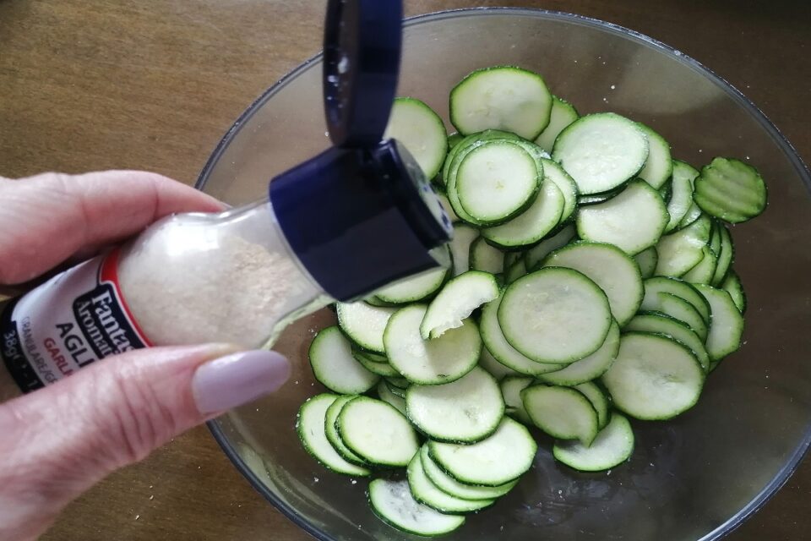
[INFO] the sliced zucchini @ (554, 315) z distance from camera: 0.293 meters
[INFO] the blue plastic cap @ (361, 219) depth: 0.205 meters
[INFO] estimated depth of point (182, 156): 0.342 meters
